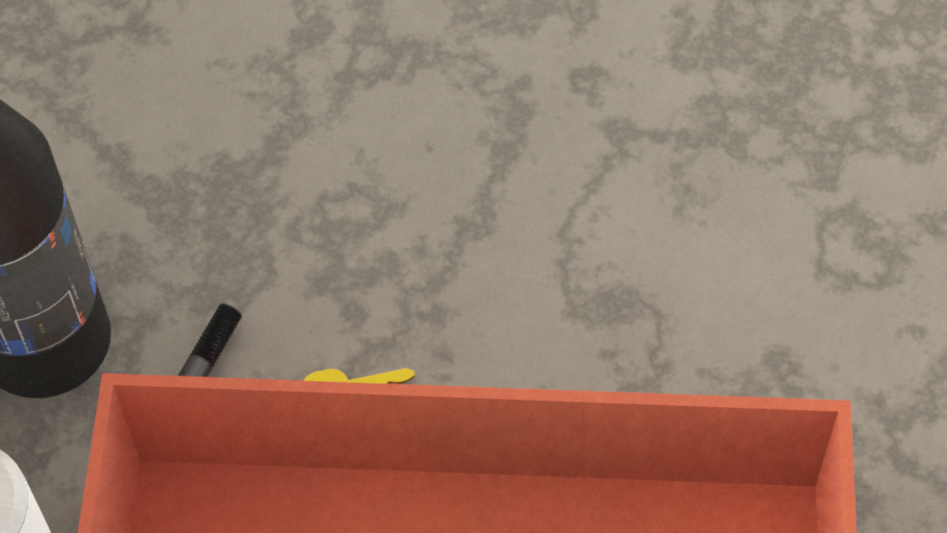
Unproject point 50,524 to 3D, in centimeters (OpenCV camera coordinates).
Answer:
(-18.0, 11.0, 89.7)

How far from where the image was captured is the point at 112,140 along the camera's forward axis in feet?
3.27

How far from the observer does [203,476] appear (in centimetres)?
90.3

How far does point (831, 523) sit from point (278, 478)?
0.772 feet

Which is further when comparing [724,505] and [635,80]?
[635,80]

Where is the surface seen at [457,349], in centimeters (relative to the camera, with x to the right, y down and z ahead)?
(-0.7, 3.7, 93.6)

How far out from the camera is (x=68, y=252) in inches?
33.79

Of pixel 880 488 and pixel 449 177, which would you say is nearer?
pixel 880 488

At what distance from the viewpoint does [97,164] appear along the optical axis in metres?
0.99

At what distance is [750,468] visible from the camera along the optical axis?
0.88m

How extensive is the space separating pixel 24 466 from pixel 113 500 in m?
0.07

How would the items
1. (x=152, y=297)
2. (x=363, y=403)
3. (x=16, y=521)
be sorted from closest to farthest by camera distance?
1. (x=16, y=521)
2. (x=363, y=403)
3. (x=152, y=297)

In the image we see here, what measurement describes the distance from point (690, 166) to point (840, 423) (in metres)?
0.19

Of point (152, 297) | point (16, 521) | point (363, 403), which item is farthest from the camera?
point (152, 297)

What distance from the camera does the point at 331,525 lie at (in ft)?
2.92

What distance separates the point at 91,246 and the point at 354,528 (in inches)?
7.45

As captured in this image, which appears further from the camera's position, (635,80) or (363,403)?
(635,80)

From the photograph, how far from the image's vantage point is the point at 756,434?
2.807 ft

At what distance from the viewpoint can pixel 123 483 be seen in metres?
0.87

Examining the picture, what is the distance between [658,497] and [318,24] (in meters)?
0.30

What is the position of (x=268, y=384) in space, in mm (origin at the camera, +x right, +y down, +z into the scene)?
(-82, 47, 844)

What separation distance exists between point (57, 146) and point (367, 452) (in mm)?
229

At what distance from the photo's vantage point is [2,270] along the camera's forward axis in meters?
0.83
